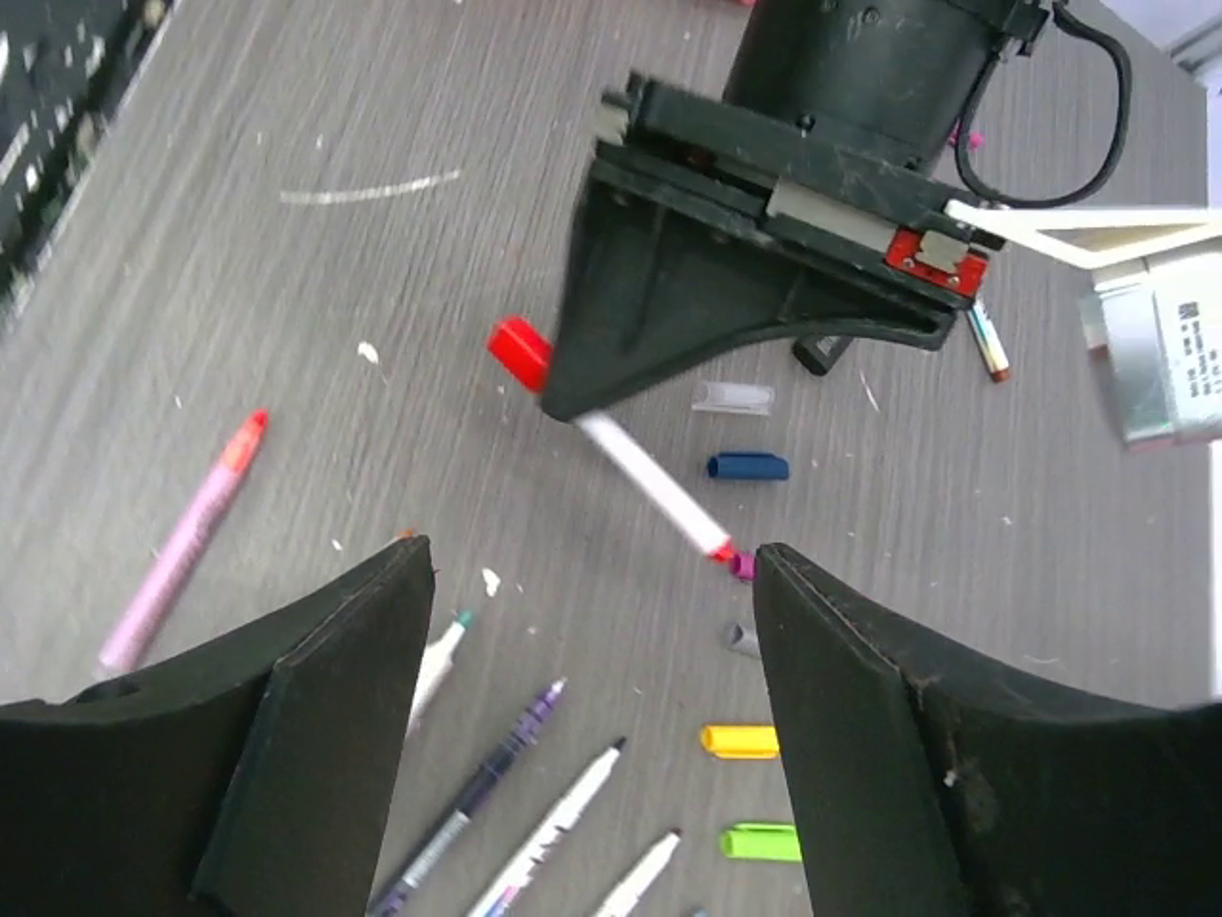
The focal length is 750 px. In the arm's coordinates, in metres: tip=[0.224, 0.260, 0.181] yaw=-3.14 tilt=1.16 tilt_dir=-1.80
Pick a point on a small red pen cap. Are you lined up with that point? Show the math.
Small red pen cap: at (524, 352)
Spot straight below the gripper: (400, 597)
Offset right in the image: about 0.015 m
Offset up in the image: about 0.075 m
Image right, in the arm's axes = (cos(yaw), sin(yaw)) = (cos(-3.14), sin(-3.14)) = (-1.000, -0.002)
Image up, in the arm's axes = (-sin(yaw), cos(yaw)) = (0.002, -1.000)
Move = offset right * image right + offset up * image up = 0.015 * (-1.000, -0.002) + 0.075 * (0.002, -1.000) = (-0.015, -0.075) m
Target = tip + move = (0.224, 0.260) + (-0.015, -0.075) = (0.209, 0.185) m
Distance to move = sqrt((-0.015)^2 + (-0.075)^2) = 0.076 m
Lined up (within 0.02 m)? 0.076 >= 0.02, so no
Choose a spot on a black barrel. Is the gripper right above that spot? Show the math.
Black barrel: at (871, 75)
Spot straight below the gripper: (400, 597)
Offset right in the image: about 0.050 m
Offset up in the image: about 0.104 m
Image right, in the arm's axes = (cos(yaw), sin(yaw)) = (cos(-3.14), sin(-3.14)) = (-1.000, -0.002)
Image up, in the arm's axes = (-sin(yaw), cos(yaw)) = (0.002, -1.000)
Move = offset right * image right + offset up * image up = 0.050 * (-1.000, -0.002) + 0.104 * (0.002, -1.000) = (-0.050, -0.104) m
Target = tip + move = (0.224, 0.260) + (-0.050, -0.104) = (0.174, 0.156) m
Distance to move = sqrt((-0.050)^2 + (-0.104)^2) = 0.115 m
Lined up (within 0.02 m)? 0.115 >= 0.02, so no
